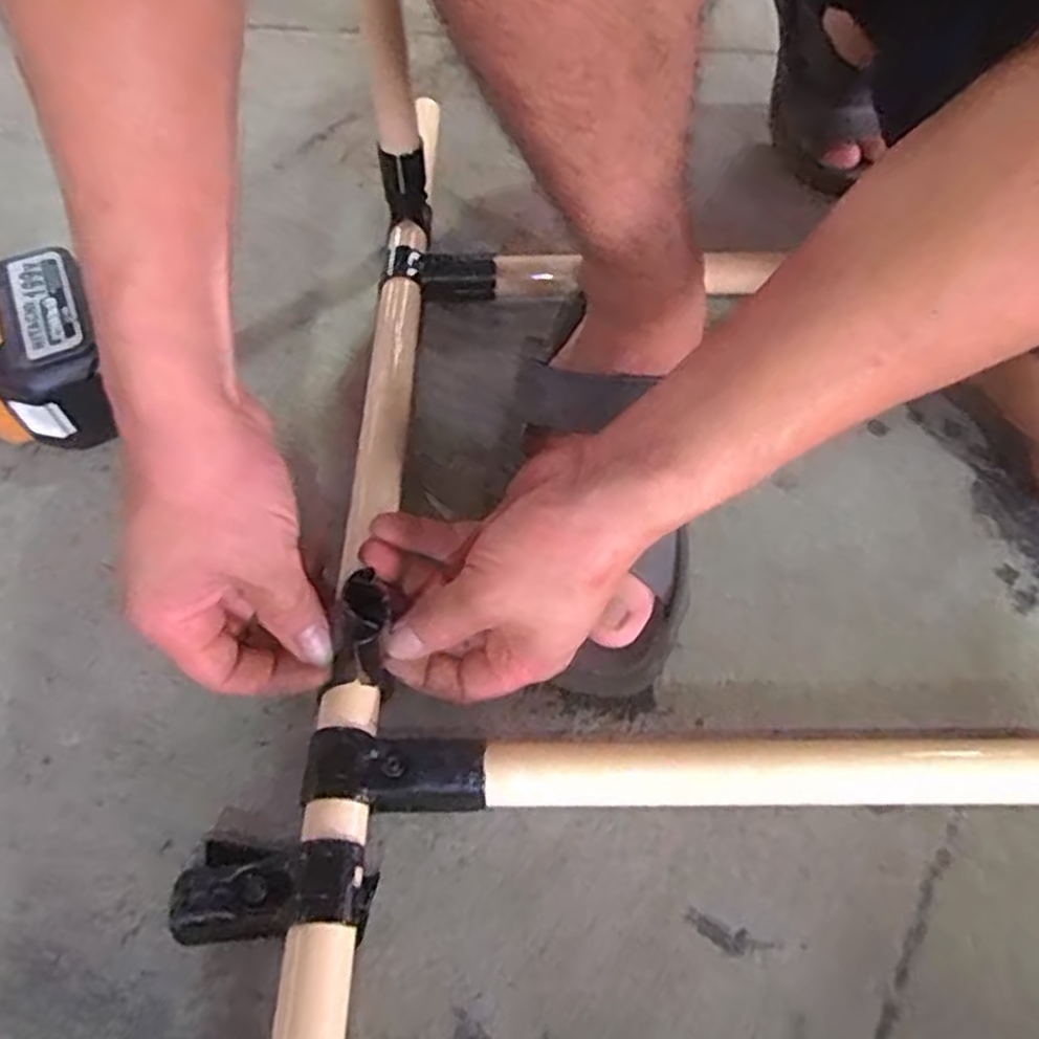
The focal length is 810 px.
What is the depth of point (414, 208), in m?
0.53
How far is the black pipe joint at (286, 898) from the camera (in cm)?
34.9
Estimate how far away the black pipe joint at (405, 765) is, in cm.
37.2
